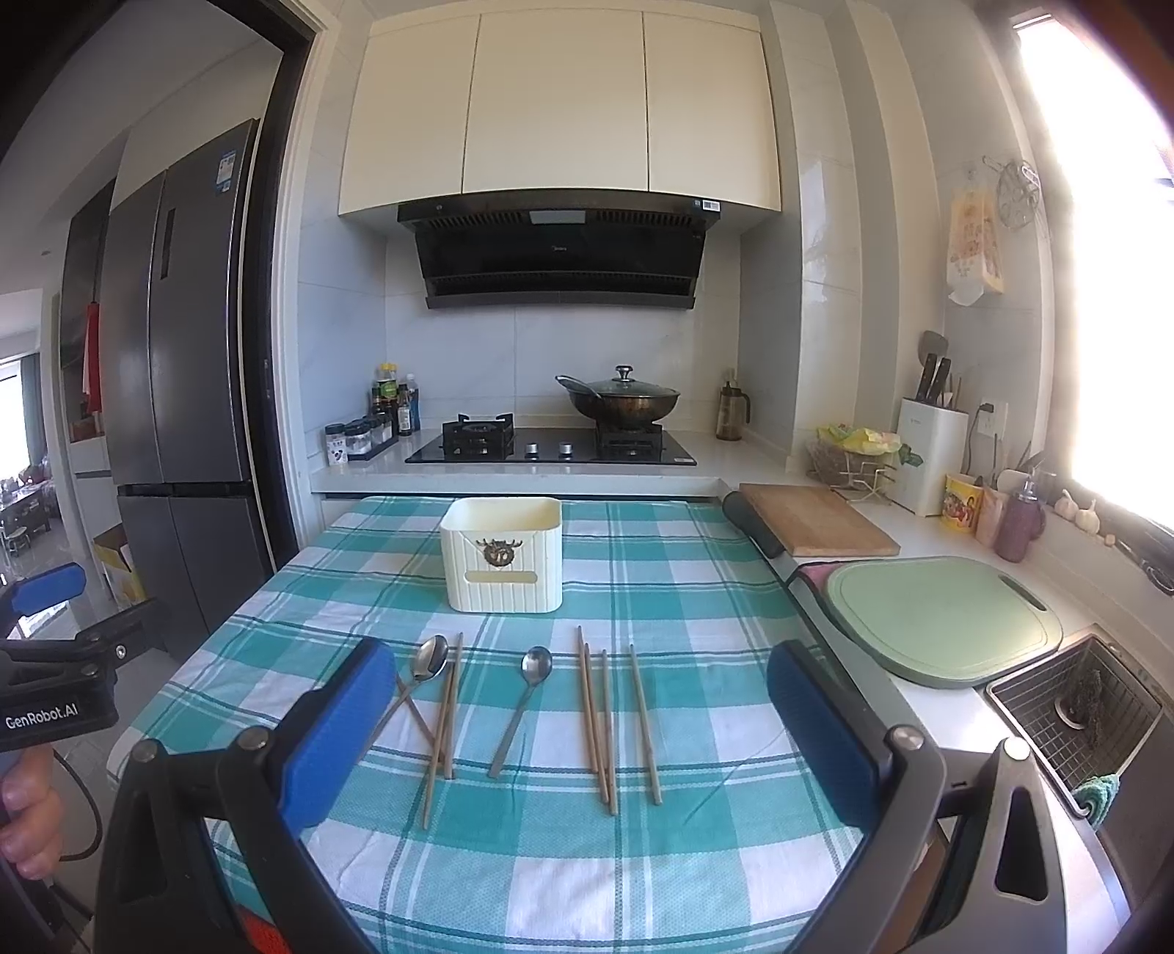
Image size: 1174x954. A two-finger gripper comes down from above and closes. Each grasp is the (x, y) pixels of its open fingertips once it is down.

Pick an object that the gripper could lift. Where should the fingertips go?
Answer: [[409, 658], [455, 663]]

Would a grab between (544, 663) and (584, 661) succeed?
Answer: No

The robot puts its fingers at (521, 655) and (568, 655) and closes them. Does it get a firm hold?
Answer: No

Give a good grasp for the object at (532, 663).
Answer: [[513, 669], [560, 667]]

